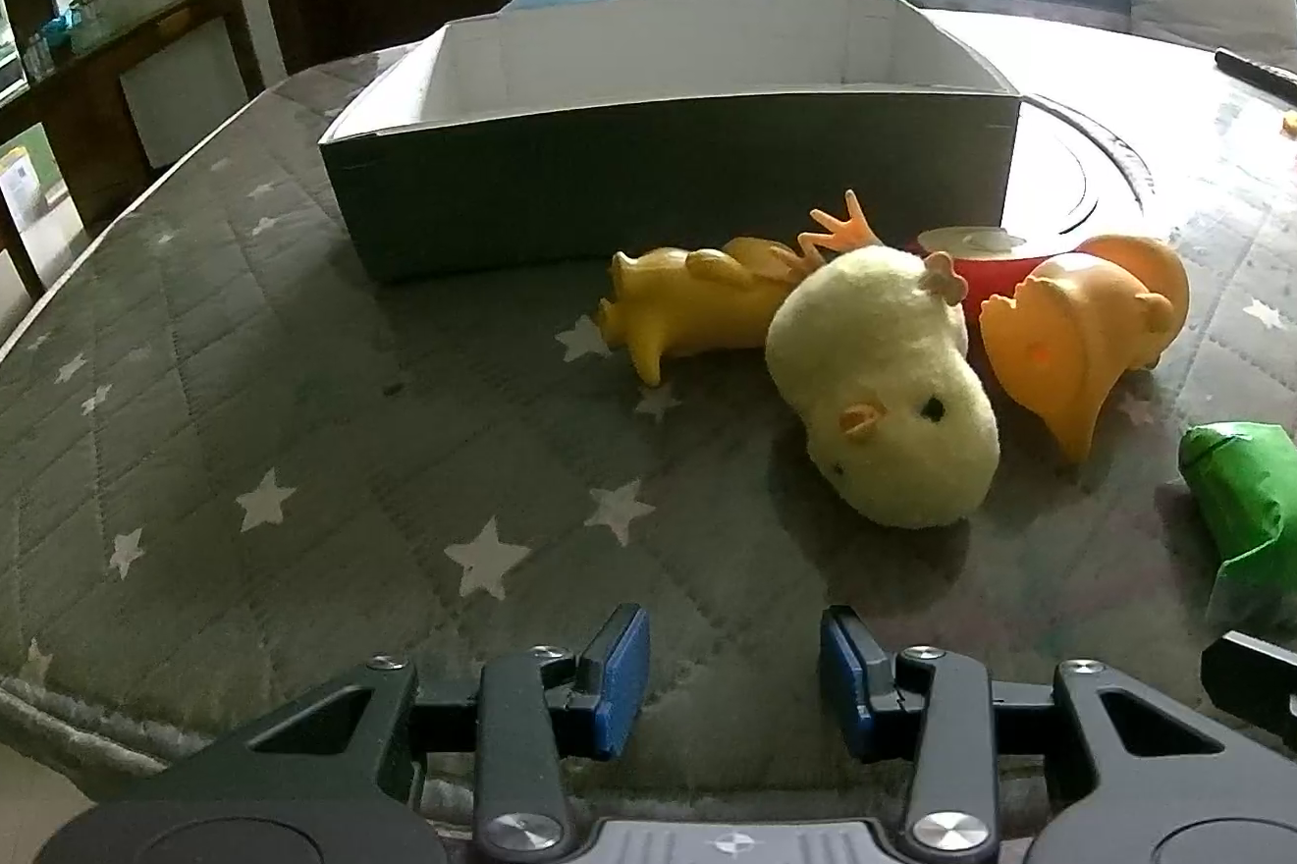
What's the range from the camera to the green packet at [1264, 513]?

Around 15.7 cm.

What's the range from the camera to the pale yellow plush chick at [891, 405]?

Around 16.9 cm.

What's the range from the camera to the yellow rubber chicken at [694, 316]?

Around 21.3 cm.

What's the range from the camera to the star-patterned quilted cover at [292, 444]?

Around 22.5 cm.

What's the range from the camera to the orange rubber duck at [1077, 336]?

Around 18.5 cm.

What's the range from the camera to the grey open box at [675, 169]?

Around 25.5 cm.

